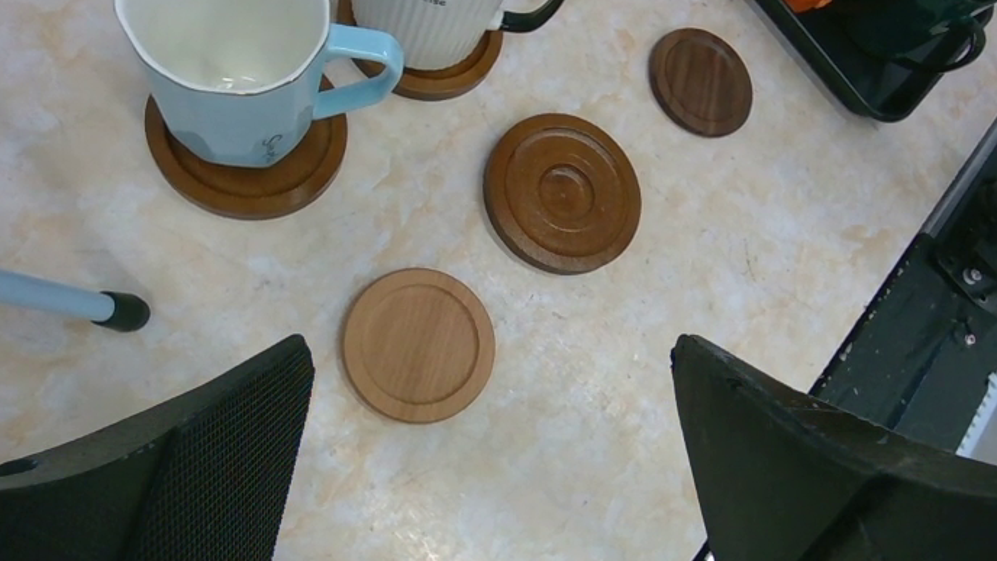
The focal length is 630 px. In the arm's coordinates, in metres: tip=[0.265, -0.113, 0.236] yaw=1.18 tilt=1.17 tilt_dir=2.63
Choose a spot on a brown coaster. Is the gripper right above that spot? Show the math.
Brown coaster: pixel (564, 205)
Spot straight below the gripper: (389, 411)
Gap right in the image ~ 0.109 m
Gap up in the image ~ 0.135 m
Image right, in the arm's axes = (cos(yaw), sin(yaw)) = (cos(1.18), sin(1.18)) = (0.381, 0.925)
Image up, in the arm's axes = (-sin(yaw), cos(yaw)) = (-0.925, 0.381)
Move = gap right * image right + gap up * image up = 0.109 * (0.381, 0.925) + 0.135 * (-0.925, 0.381) = (-0.083, 0.152) m
Target = tip + move = (0.265, -0.113) + (-0.083, 0.152) = (0.182, 0.039) m
Length of the move = sqrt((-0.083)**2 + 0.152**2) = 0.173 m
Lined up (within 0.02 m)? 0.173 >= 0.02, so no
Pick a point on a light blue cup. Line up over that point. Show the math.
Light blue cup: pixel (235, 38)
Spot straight below the gripper: (389, 411)
Gap right in the image ~ -0.095 m
Gap up in the image ~ 0.186 m
Image right, in the arm's axes = (cos(yaw), sin(yaw)) = (cos(1.18), sin(1.18)) = (0.381, 0.925)
Image up, in the arm's axes = (-sin(yaw), cos(yaw)) = (-0.925, 0.381)
Move = gap right * image right + gap up * image up = -0.095 * (0.381, 0.925) + 0.186 * (-0.925, 0.381) = (-0.208, -0.017) m
Target = tip + move = (0.265, -0.113) + (-0.208, -0.017) = (0.057, -0.130) m
Length of the move = sqrt((-0.208)**2 + (-0.017)**2) = 0.209 m
Lined up to begin with (within 0.02 m)? 0.209 >= 0.02, so no
